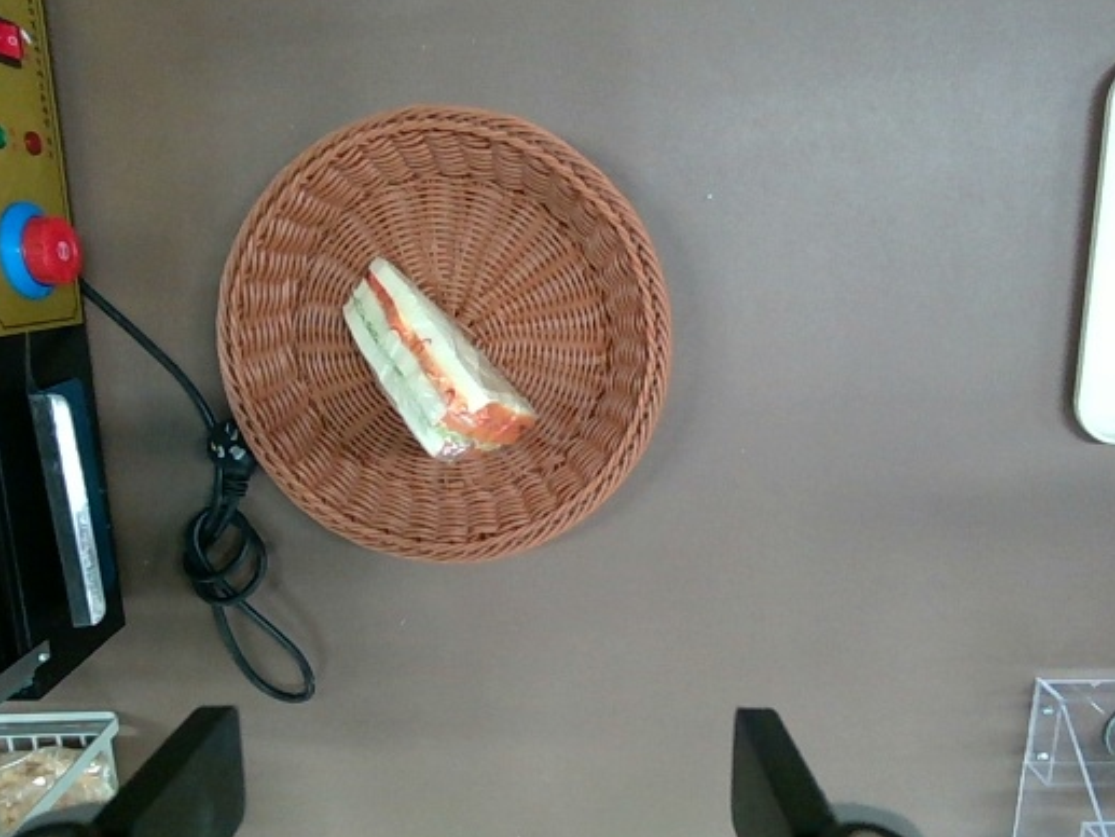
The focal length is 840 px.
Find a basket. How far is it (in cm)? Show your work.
Location: (572, 203)
Opposite edges: (216, 334), (669, 334)
Size in the image = 669 - 216 = 453 px
Actual size: about 29.1 cm
Distance = focal length * actual size / size in the image = 840 * 29.1 / 453 = 54.0 cm
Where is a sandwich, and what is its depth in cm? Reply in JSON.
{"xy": [430, 363], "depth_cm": 49.5}
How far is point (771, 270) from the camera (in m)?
0.580
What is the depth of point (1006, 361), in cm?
59.3
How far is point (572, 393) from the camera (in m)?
0.588
